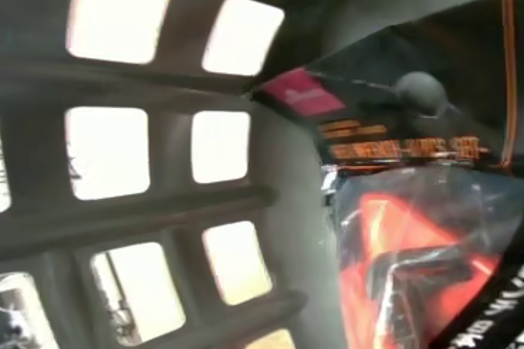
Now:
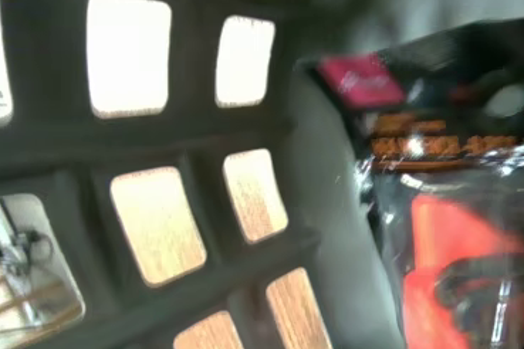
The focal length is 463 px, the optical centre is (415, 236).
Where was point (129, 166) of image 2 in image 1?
[112, 243]
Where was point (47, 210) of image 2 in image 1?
[36, 285]
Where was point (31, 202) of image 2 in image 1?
[23, 278]
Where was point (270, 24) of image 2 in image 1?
[244, 114]
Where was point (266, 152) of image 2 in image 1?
[249, 224]
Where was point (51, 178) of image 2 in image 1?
[40, 257]
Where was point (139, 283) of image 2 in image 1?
[116, 345]
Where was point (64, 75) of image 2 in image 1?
[51, 173]
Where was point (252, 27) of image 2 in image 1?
[224, 118]
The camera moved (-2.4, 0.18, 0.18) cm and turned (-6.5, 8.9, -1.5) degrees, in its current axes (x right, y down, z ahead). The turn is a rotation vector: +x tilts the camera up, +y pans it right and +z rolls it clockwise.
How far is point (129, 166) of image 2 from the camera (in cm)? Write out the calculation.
Match in image 1: (112, 243)
Lens distortion: small
With the camera's turn undone = (112, 243) rotated by (6.5, -8.9, 1.5) degrees = (-5, 178)
Shift in x = -5 - 129 = -134 px
Pixels from centre = -5 - 415 = -420 px
Depth = (focal length * move right - pixels from centre * move ahead) / shift = (463 * (-2.4) - (-420) * 0.18) / (-134) = (-1111.2 - (-75.6)) / (-134) = -1035.6 / (-134) = 7.7 cm
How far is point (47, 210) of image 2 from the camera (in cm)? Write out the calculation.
Match in image 1: (36, 285)
Lens distortion: too large to triangulate
Depth by eye ~ 6.7 cm
